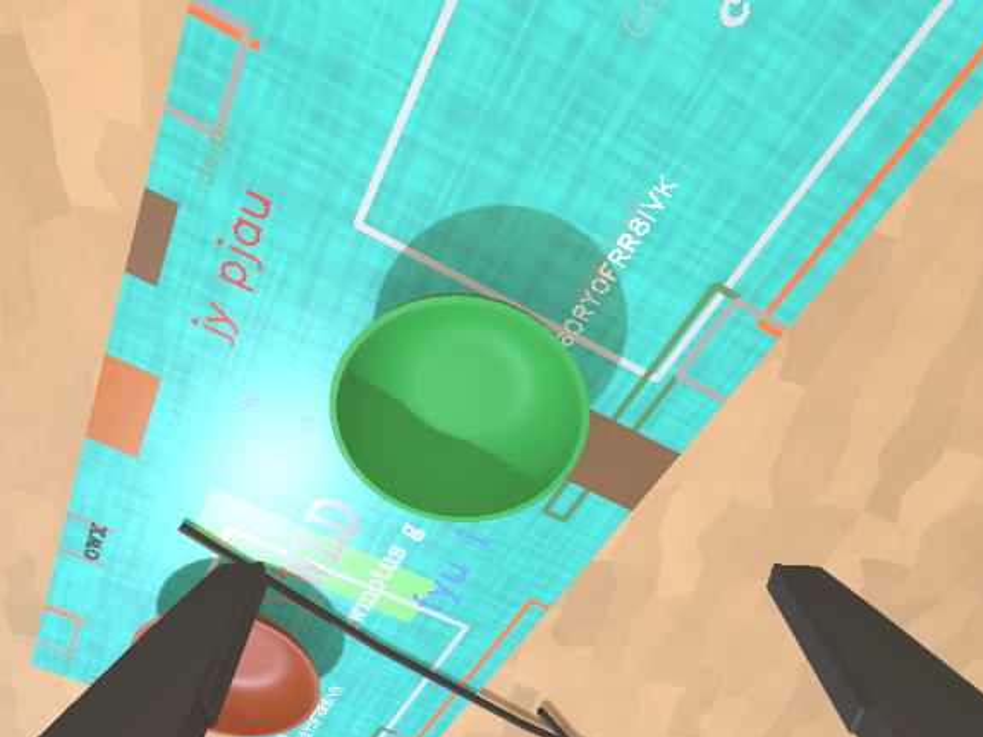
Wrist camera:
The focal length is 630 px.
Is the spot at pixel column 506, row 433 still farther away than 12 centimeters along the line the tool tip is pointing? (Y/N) Y
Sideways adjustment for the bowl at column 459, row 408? left 1.2 centimeters
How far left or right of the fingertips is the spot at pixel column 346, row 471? left 6.9 centimeters
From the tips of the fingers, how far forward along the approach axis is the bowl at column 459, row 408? 16.3 centimeters
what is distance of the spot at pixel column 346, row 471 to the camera 32.1 centimeters
